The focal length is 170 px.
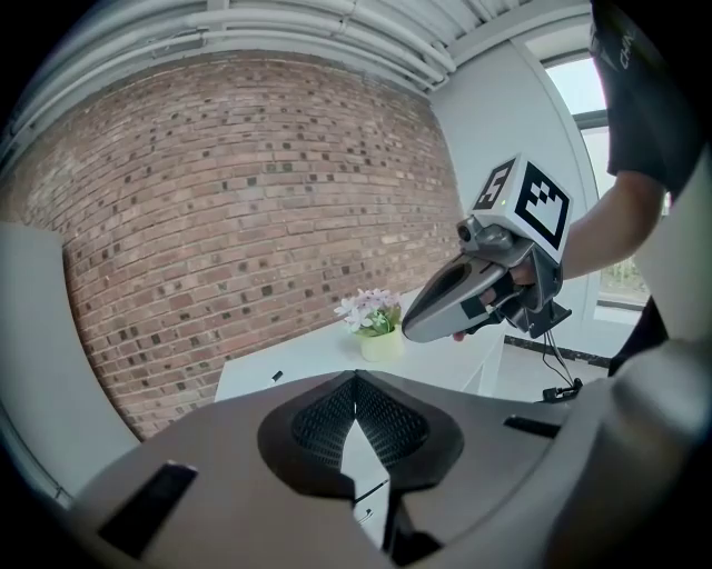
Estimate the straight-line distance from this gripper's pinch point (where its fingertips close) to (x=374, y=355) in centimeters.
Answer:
39.0

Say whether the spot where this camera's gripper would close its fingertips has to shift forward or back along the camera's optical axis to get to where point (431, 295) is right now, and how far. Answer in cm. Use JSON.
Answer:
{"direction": "forward", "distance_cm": 5.3}

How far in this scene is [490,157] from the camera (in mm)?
1057

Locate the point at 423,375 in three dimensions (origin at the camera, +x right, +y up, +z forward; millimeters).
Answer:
(172, -230, 376)

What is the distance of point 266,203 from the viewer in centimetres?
65.5

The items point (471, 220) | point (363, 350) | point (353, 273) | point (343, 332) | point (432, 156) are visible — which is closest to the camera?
point (471, 220)

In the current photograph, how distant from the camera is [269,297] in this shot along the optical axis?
0.70 meters

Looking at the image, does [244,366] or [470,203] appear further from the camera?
[470,203]

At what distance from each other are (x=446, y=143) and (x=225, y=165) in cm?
193.9

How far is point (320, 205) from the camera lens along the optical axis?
2.550 ft

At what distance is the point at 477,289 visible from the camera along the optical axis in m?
0.12

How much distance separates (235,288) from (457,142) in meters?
2.19

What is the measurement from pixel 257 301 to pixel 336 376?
71.2 centimetres

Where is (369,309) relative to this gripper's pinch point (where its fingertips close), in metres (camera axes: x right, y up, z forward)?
(0.031, -0.014, 0.332)

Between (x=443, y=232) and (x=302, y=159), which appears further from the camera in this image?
(x=443, y=232)

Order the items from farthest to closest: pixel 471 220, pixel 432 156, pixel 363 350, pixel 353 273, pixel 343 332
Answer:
1. pixel 432 156
2. pixel 353 273
3. pixel 343 332
4. pixel 363 350
5. pixel 471 220

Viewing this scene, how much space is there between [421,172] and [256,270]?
4.324 feet

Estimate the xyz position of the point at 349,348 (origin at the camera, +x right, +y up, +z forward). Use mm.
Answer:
(-19, -229, 573)

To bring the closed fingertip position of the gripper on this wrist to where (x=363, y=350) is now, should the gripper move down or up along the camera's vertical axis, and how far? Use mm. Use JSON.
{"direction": "down", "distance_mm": 147}

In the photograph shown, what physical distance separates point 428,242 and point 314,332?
1022 millimetres

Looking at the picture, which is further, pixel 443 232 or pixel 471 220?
pixel 443 232

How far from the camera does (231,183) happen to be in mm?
570

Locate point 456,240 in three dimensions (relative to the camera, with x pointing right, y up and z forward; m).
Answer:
(0.939, 0.405, 1.390)

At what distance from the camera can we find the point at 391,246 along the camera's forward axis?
1009mm

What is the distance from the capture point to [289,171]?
68.5 cm

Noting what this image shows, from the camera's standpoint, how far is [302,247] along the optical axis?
0.75 m

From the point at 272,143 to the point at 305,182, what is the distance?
0.27 meters
